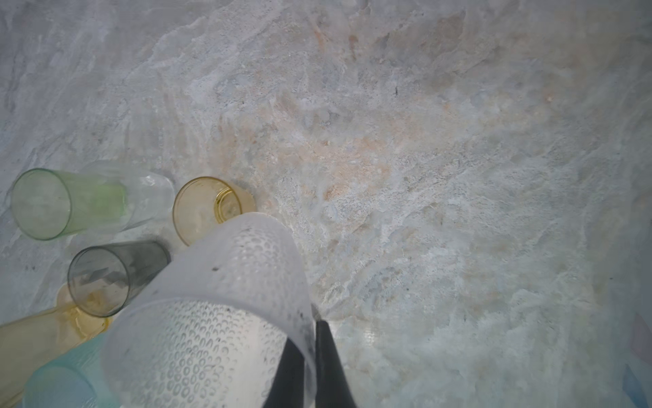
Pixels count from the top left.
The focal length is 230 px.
- Which object, pixel (460, 297) or pixel (86, 383), has more distance to the camera?
- pixel (460, 297)
- How far into the scene is pixel (425, 282), counting from the camera?
- around 11.8 inches
- Estimate how far pixel (460, 297) lies from pixel (305, 66) in the physical scene.
- around 13.6 inches
- Tell me how far into the scene pixel (393, 181) sits, measured from the camera.
- around 11.7 inches
